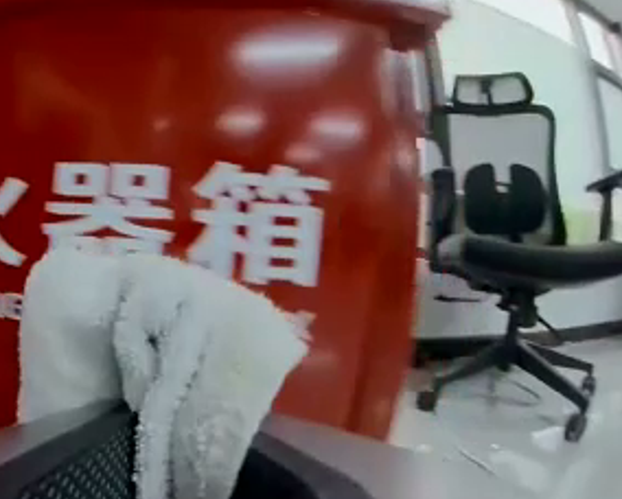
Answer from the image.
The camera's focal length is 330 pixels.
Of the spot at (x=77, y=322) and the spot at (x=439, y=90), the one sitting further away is the spot at (x=439, y=90).
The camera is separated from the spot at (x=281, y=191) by 12.8 cm.
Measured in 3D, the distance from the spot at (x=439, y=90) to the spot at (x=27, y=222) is 190.0 cm.
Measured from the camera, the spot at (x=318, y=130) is 13.3 cm away.
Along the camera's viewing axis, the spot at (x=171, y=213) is 11.4 cm out.
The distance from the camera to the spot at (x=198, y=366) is 8.1 cm.
